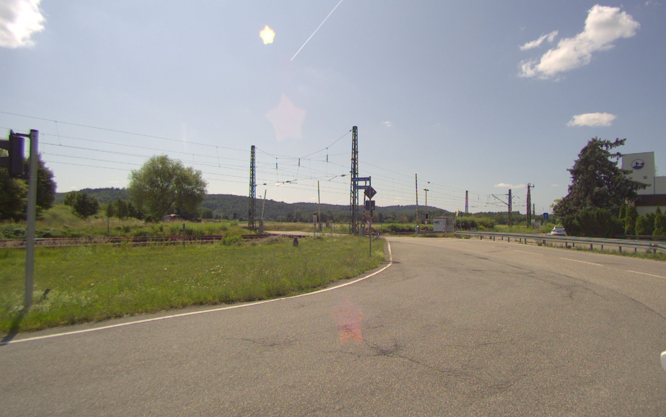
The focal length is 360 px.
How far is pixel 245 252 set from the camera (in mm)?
18351

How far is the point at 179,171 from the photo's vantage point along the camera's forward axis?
62.6 meters

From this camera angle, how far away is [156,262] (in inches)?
535

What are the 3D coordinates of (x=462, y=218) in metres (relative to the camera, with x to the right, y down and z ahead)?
(18.07, 1.32, 50.18)

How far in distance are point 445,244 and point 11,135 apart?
21.7m

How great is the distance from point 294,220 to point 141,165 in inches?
1069

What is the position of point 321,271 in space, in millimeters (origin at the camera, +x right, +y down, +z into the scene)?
(-331, 1731, 10331)

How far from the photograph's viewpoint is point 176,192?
63246mm

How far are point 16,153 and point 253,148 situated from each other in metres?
43.5

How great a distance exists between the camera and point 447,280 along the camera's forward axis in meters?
9.10

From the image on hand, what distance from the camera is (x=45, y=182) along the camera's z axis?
45008mm

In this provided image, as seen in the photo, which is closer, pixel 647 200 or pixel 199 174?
pixel 647 200

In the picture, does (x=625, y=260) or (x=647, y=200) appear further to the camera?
(x=647, y=200)

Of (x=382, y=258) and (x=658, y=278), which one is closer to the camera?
(x=658, y=278)

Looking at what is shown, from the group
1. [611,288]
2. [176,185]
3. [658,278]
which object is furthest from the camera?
[176,185]

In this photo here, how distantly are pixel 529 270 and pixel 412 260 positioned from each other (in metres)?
3.88

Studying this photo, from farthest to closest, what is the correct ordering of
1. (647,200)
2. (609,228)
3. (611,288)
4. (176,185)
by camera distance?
(176,185) > (647,200) > (609,228) > (611,288)

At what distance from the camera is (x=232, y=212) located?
48815mm

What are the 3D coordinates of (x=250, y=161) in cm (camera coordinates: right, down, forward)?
(-1108, -603, 4804)

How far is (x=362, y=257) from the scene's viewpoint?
14.3 meters

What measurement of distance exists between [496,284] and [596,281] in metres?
3.12

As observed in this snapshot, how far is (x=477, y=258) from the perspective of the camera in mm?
14999

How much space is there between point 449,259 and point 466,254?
2.97m
